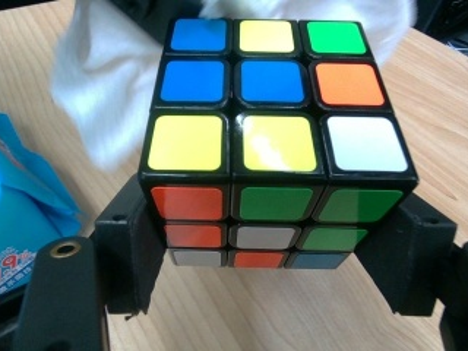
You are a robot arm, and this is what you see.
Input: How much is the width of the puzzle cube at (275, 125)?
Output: approx. 4.9cm
